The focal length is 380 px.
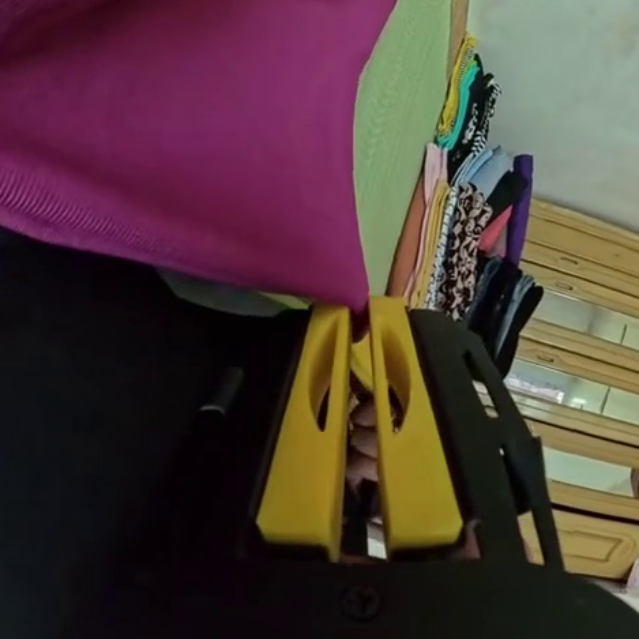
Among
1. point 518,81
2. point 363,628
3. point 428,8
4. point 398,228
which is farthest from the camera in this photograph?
point 518,81

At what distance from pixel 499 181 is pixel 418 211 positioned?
78.5cm

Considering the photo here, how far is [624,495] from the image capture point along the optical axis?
1552 mm

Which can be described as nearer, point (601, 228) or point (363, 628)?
point (363, 628)

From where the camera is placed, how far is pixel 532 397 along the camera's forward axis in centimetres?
181.8

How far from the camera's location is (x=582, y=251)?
70.17 inches

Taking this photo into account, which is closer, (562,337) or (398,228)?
(398,228)

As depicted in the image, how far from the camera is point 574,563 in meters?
1.596

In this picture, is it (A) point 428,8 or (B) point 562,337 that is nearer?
(A) point 428,8

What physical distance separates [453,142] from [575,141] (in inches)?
31.48

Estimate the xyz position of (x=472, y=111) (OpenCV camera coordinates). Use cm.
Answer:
(48.4, -68.2, 106.9)

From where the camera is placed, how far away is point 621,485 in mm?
1594

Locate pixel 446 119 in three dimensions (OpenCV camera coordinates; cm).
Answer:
(38.4, -62.6, 105.1)

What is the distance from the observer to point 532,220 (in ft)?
6.162

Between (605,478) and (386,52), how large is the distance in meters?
2.287

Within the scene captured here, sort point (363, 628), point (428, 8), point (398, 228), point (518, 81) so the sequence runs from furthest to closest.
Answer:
point (518, 81)
point (398, 228)
point (428, 8)
point (363, 628)

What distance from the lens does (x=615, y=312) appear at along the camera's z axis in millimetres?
1737

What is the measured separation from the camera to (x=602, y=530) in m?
1.543

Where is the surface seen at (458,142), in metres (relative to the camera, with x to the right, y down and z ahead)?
(0.424, -0.555, 1.064)

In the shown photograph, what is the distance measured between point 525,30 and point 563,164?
2.684 ft

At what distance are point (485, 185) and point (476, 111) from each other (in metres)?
0.428

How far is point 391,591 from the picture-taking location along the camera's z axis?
4.8 cm

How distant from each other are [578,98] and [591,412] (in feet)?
5.182
